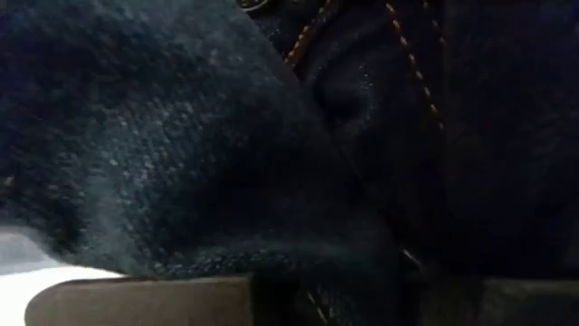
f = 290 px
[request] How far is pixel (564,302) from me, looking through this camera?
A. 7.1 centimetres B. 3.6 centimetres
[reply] B
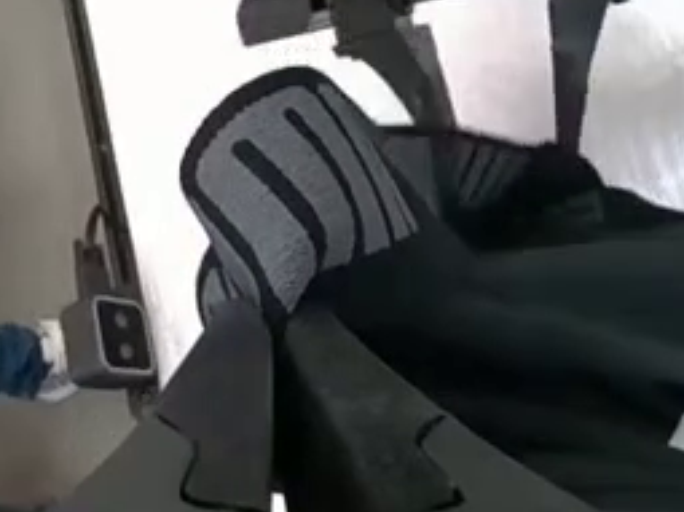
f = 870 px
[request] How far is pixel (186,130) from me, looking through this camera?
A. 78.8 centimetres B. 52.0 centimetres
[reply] B
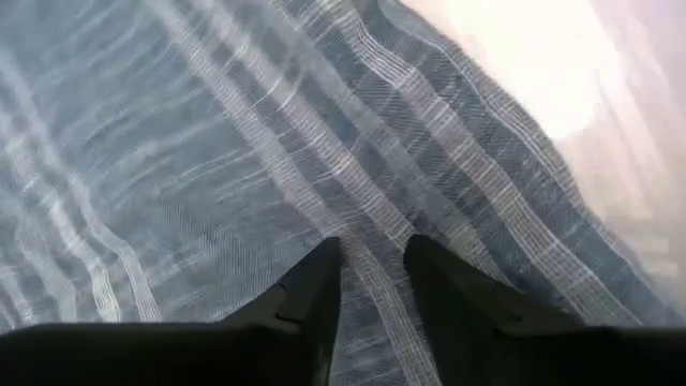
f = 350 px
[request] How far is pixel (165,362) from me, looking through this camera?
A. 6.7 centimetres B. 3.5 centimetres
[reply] B
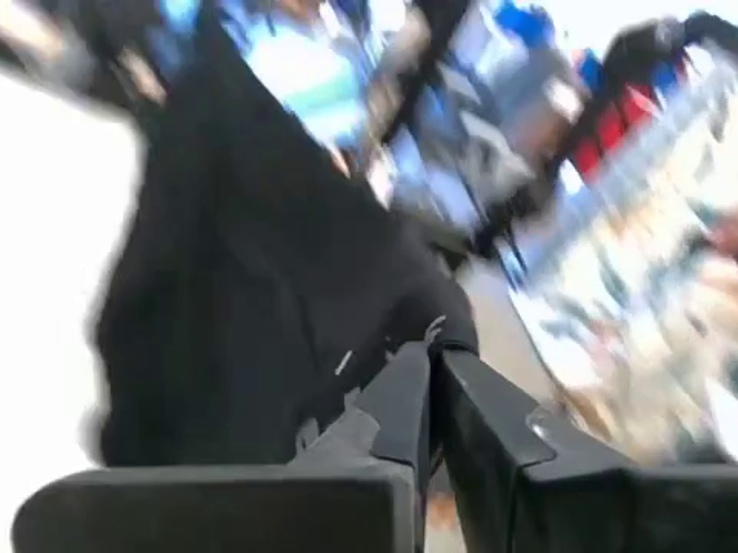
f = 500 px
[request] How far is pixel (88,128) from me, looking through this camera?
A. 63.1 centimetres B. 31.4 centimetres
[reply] A
